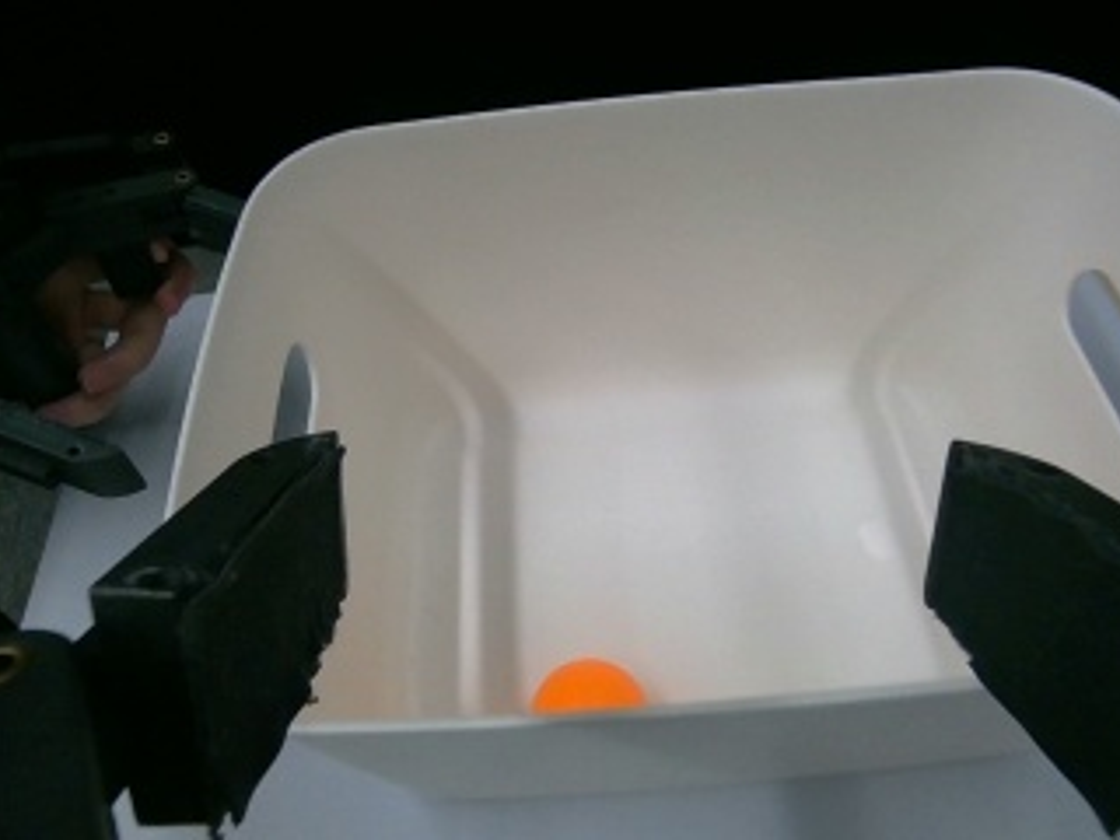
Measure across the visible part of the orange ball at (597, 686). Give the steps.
Actual span: about 3.6 cm
Edge pixels: (537, 686), (642, 686)
Span in pixels = 642 - 537 = 105 px
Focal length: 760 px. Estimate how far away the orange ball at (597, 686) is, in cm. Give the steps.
Depth = focal length * actual span / span in pixels = 760 * 3.6 / 105 = 26.1 cm
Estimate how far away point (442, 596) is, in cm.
30.5
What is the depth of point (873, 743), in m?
0.194
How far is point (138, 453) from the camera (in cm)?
35.4
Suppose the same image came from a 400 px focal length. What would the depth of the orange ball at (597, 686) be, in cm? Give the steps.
Depth = focal length * actual span / span in pixels = 400 * 3.6 / 105 = 13.7 cm
